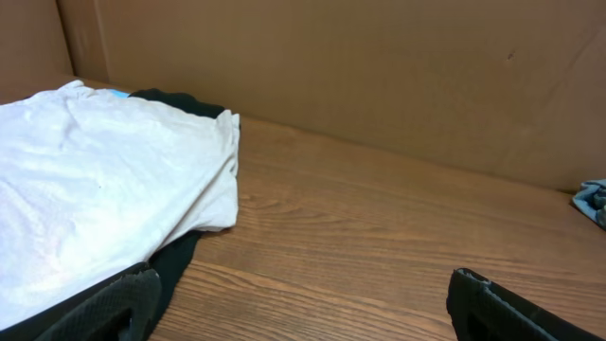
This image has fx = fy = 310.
[request] Identify whichever of the spot at (170, 257) and the spot at (539, 241) lies farther from the camera.
[reply] the spot at (539, 241)
[request] How far is the spot at (591, 85) from me, looking through this camera? In centimetres, please.
[reply] roughly 50.6cm
[request] Which is farther away in this picture, the spot at (354, 36) or the spot at (568, 187)?
[reply] the spot at (568, 187)
